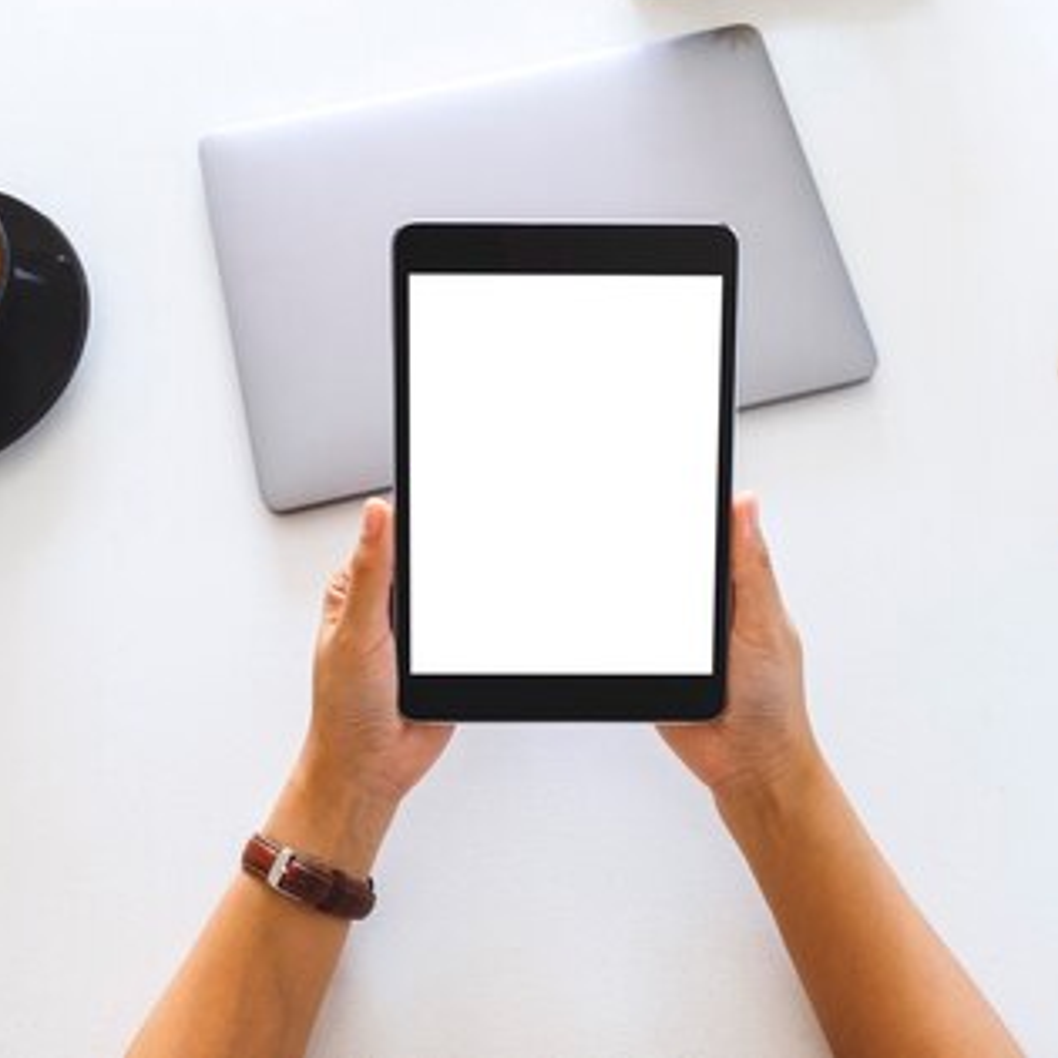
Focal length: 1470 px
> the tablet located at (x=562, y=471) how wide
Options: 24.7 centimetres | 14.1 centimetres | 8.0 centimetres | 4.6 centimetres
14.1 centimetres
> In this picture, how far from the camera is the silver laptop?
Options: 72.2 centimetres | 686.1 centimetres | 153.0 centimetres | 324.0 centimetres
72.2 centimetres
> Work out how long the silver laptop is.
Options: 237.0 centimetres | 117.7 centimetres | 29.0 centimetres | 58.4 centimetres
29.0 centimetres
> What would the tablet located at (x=562, y=471) measure tip to tip?
Options: 9.6 centimetres | 4.4 centimetres | 20.9 centimetres
20.9 centimetres
> How far does the camera sit from the tablet located at (x=562, y=471)?
Options: 89.6 centimetres | 62.6 centimetres | 43.7 centimetres | 30.5 centimetres
62.6 centimetres
